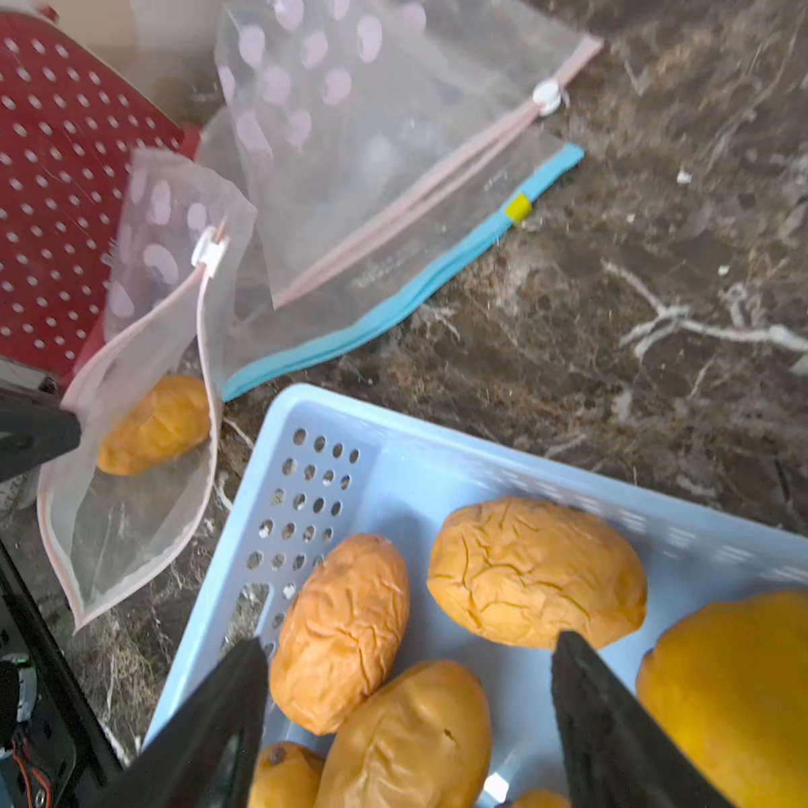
> What is the Euclidean distance from the gripper fingertips to the blue basket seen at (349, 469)? No need to be exact.
About 7 inches straight-line.
